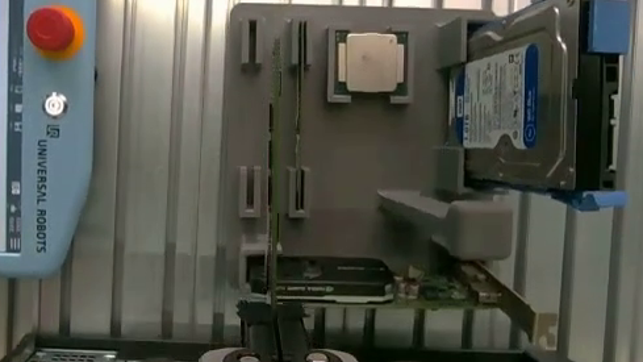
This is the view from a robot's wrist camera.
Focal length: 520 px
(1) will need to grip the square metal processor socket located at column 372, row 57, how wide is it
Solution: Roughly 1.7 in
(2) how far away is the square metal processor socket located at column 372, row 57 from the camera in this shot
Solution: Roughly 15.1 in
